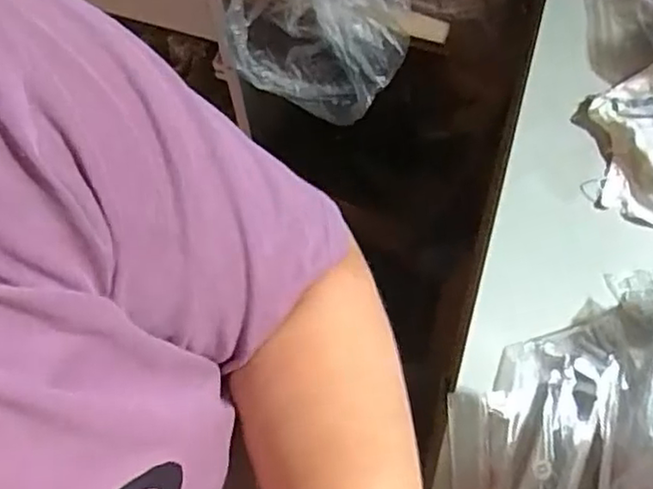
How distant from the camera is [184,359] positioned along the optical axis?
0.266m

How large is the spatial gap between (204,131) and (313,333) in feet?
0.349

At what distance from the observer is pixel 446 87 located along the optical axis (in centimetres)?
89.8

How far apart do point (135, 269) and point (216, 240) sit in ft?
0.118

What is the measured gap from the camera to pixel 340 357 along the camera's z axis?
28.8 centimetres

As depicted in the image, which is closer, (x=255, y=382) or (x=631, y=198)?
(x=255, y=382)

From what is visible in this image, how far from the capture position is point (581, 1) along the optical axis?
0.445 metres

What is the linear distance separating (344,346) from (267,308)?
3.9 centimetres

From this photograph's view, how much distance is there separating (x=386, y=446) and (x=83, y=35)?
0.606ft

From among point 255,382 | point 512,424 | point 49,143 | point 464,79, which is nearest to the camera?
point 49,143

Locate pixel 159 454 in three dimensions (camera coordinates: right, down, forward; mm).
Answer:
(-58, 72, 230)

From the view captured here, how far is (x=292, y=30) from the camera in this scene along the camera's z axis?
1.791 feet

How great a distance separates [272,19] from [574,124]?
26.3 centimetres

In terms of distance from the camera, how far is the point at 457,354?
0.377 metres

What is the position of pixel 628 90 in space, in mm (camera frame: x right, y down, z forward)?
(191, -98, 424)

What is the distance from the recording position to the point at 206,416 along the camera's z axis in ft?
0.890

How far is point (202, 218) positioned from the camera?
0.234 meters

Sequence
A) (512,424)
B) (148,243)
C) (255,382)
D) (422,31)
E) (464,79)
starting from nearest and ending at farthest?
(148,243) < (255,382) < (512,424) < (422,31) < (464,79)

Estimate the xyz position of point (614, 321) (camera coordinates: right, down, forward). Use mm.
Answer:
(160, 43, 381)

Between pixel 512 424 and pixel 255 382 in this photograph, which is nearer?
pixel 255 382

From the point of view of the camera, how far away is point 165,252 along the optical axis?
0.744 feet

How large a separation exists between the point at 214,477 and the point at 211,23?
45.3 cm

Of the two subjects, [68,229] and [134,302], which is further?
[134,302]
